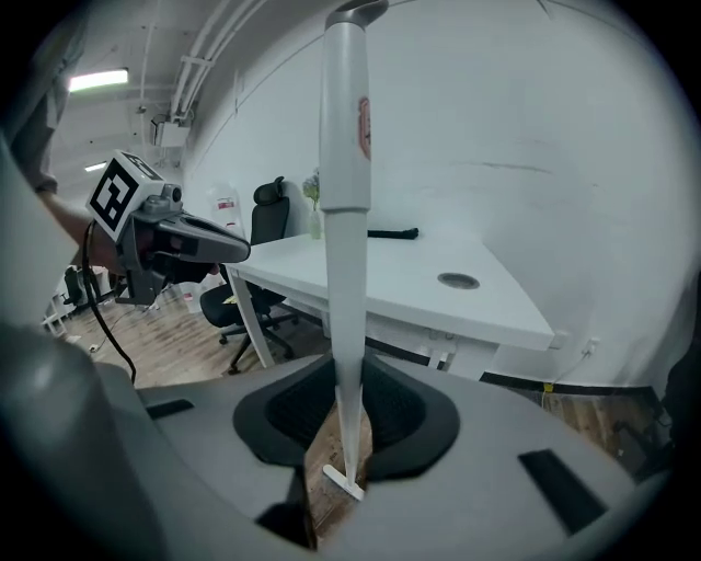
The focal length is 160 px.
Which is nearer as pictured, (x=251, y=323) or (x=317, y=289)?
(x=317, y=289)

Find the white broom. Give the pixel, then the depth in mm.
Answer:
(345, 220), 81 mm

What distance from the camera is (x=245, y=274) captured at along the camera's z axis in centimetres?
47.0

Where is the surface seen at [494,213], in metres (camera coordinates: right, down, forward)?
(0.553, -0.241, 0.500)

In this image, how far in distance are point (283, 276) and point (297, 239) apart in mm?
530

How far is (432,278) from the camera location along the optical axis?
259 mm

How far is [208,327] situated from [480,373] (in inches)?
77.31

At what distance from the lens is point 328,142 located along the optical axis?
72mm

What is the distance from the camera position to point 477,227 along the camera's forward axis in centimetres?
55.6

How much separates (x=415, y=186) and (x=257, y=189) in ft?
3.60

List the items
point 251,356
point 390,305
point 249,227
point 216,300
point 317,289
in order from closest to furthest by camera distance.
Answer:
point 390,305, point 317,289, point 216,300, point 251,356, point 249,227

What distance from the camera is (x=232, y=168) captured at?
54.48 inches

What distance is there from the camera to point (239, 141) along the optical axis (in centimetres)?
119.2

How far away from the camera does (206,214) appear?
89.71 inches

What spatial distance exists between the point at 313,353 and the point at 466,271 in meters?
1.06

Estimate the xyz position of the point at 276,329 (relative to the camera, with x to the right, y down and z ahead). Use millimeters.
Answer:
(-623, 448, 1281)

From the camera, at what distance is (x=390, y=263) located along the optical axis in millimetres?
349
